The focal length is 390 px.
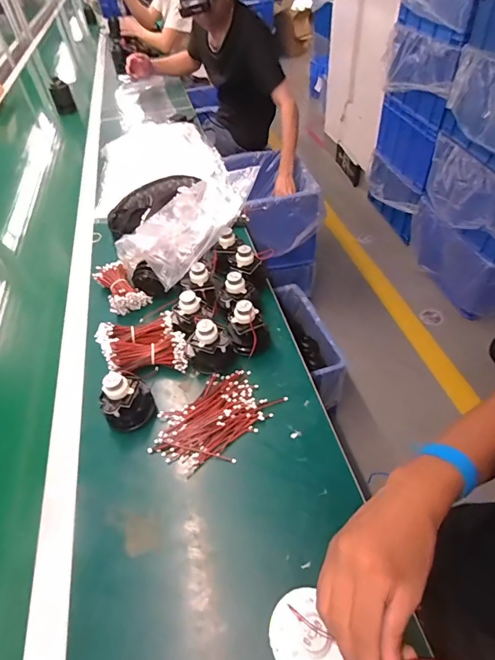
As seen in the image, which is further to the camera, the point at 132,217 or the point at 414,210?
the point at 414,210

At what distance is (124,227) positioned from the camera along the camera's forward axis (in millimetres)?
879

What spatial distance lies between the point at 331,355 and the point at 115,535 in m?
0.896

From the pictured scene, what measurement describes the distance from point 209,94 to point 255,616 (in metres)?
2.363

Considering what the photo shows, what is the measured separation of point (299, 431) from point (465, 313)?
52.03 inches

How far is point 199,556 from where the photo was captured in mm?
446

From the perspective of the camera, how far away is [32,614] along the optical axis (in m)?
0.421

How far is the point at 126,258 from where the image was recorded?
2.426 feet

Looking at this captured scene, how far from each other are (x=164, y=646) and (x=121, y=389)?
0.281 metres

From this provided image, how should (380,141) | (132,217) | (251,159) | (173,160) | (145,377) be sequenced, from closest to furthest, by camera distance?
(145,377), (132,217), (173,160), (251,159), (380,141)

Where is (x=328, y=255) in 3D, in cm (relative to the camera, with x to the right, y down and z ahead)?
(36.7, -34.0, 177.4)

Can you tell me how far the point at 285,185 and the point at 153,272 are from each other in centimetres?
93.1

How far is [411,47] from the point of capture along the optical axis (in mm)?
1628

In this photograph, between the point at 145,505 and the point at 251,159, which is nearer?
the point at 145,505

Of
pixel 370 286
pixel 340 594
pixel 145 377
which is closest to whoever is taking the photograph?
pixel 340 594

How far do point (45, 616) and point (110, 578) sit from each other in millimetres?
75

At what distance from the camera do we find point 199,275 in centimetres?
65.9

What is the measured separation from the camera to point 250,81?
1638 millimetres

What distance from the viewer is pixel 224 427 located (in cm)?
54.0

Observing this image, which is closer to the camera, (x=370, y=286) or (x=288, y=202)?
(x=288, y=202)

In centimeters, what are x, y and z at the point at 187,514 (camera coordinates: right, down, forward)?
(-7.3, 22.6, 47.7)

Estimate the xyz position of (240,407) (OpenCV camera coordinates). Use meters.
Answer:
(-0.010, 0.110, 0.555)

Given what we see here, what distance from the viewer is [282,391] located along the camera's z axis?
0.576 m
